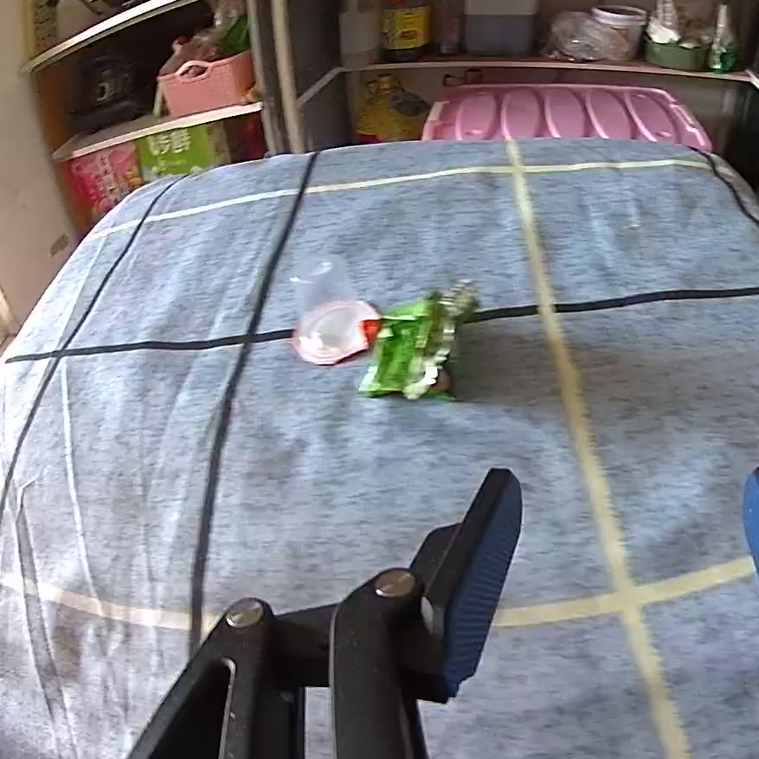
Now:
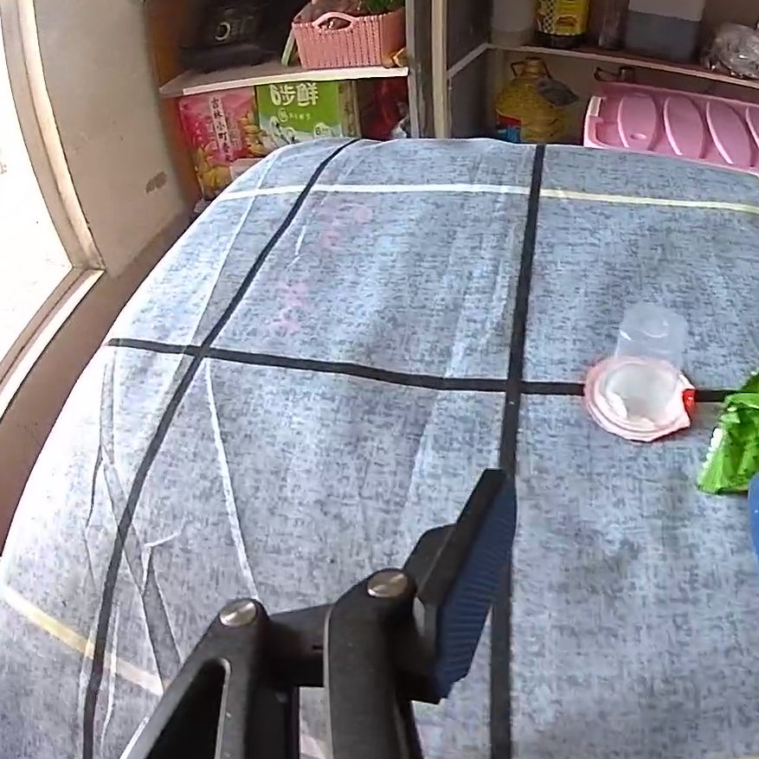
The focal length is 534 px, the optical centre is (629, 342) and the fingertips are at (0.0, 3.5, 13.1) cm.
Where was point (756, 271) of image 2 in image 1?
[471, 220]
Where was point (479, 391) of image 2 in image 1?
[226, 346]
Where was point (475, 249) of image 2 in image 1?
[246, 244]
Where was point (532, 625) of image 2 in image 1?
[226, 504]
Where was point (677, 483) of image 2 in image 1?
[345, 392]
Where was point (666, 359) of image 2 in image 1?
[364, 301]
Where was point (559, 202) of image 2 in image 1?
[319, 195]
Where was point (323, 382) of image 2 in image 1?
[130, 357]
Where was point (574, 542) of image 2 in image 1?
[262, 441]
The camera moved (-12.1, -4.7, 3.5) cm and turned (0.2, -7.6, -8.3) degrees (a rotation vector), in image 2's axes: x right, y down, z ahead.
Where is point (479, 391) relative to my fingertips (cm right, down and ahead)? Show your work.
Match in image 1: (226, 346)
Lens distortion: too large to triangulate
Depth ≈ 22.1 cm
Right of the camera ≈ -6.4 cm
Down from the camera ≈ 2.1 cm
From the fingertips = (right, down, depth) - fingertips = (-6.4, 2.1, 22.1) - (0.0, 3.5, 13.1) = (-6.4, -1.4, 9.0) cm
Between the fingers? no
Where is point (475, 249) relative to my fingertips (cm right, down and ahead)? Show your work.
Match in image 1: (246, 244)
Lens distortion: too large to triangulate
Depth ≈ 28.6 cm
Right of the camera ≈ -8.6 cm
Down from the camera ≈ -5.2 cm
From the fingertips = (right, down, depth) - fingertips = (-8.6, -5.2, 28.6) - (0.0, 3.5, 13.1) = (-8.6, -8.7, 15.5) cm
Between the fingers? no
